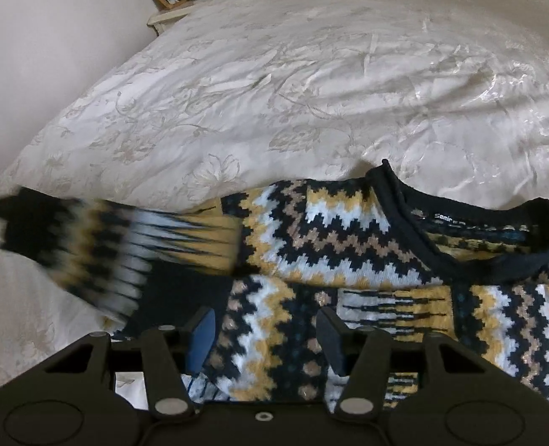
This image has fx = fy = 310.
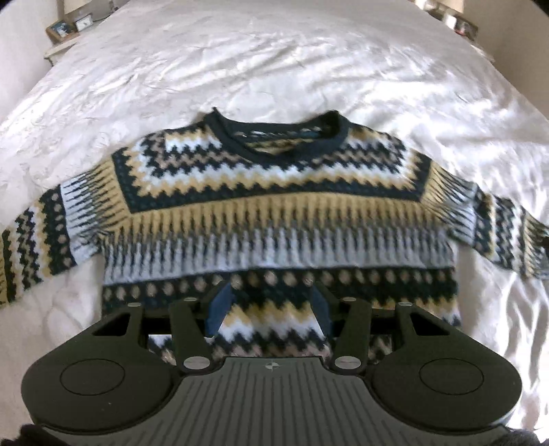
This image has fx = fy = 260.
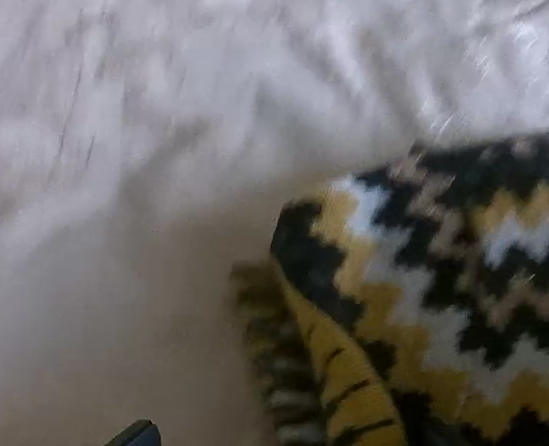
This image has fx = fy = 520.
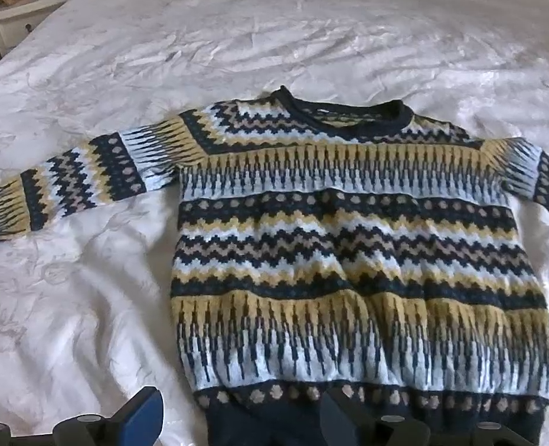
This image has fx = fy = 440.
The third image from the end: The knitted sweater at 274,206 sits 25 centimeters from the camera.
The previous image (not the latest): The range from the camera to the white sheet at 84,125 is 25 centimeters.
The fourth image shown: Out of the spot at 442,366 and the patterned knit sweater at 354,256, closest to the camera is the spot at 442,366.
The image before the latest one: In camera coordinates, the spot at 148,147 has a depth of 24 centimeters.
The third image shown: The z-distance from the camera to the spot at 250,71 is 27 centimeters.
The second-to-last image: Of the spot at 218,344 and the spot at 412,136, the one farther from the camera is the spot at 412,136.
